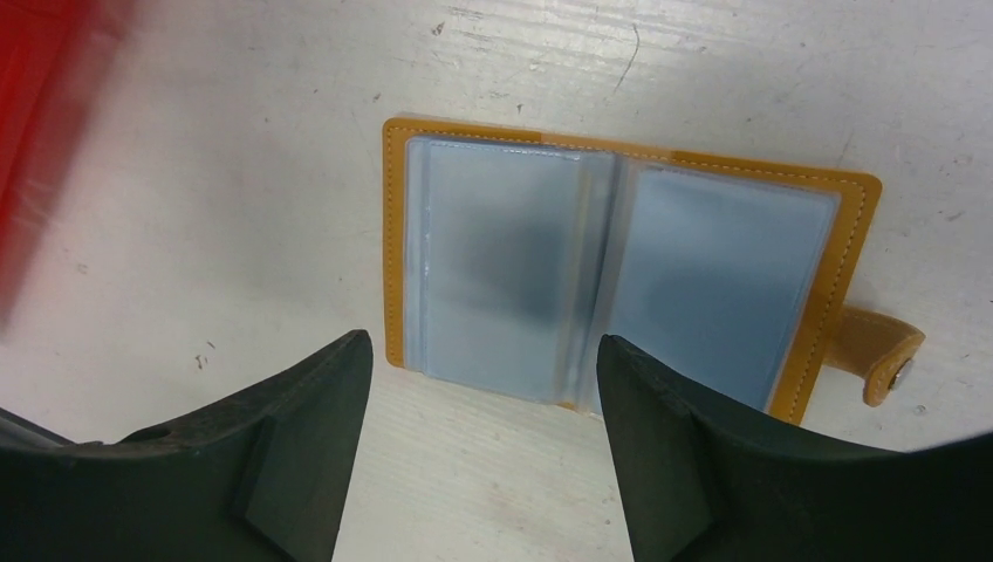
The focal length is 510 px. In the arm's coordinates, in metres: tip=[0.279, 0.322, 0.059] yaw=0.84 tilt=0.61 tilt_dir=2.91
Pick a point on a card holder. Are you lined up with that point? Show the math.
Card holder: at (567, 239)
Spot straight below the gripper: (519, 293)
Gap right in the picture: about 0.017 m
Gap up in the picture: about 0.022 m
Picture right, in the arm's axes = (cos(yaw), sin(yaw)) = (cos(0.84), sin(0.84)) = (0.667, 0.745)
Picture up, in the arm's axes = (-sin(yaw), cos(yaw)) = (-0.745, 0.667)
Move = gap right * picture right + gap up * picture up = 0.017 * (0.667, 0.745) + 0.022 * (-0.745, 0.667) = (-0.005, 0.027) m
Goal = tip + move = (0.279, 0.322) + (-0.005, 0.027) = (0.274, 0.349) m
Length of the move = sqrt((-0.005)^2 + 0.027^2) = 0.027 m
Lined up (within 0.02 m)? 0.027 >= 0.02, so no
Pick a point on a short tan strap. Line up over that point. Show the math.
Short tan strap: at (874, 334)
Spot straight below the gripper: (519, 293)
Gap right in the picture: about 0.111 m
Gap up in the picture: about 0.002 m
Picture right, in the arm's axes = (cos(yaw), sin(yaw)) = (cos(0.84), sin(0.84)) = (0.667, 0.745)
Picture up, in the arm's axes = (-sin(yaw), cos(yaw)) = (-0.745, 0.667)
Move = gap right * picture right + gap up * picture up = 0.111 * (0.667, 0.745) + 0.002 * (-0.745, 0.667) = (0.073, 0.084) m
Goal = tip + move = (0.279, 0.322) + (0.073, 0.084) = (0.352, 0.406) m
Length of the move = sqrt(0.073^2 + 0.084^2) = 0.111 m
Lined up already (within 0.02 m)? 0.111 >= 0.02, so no
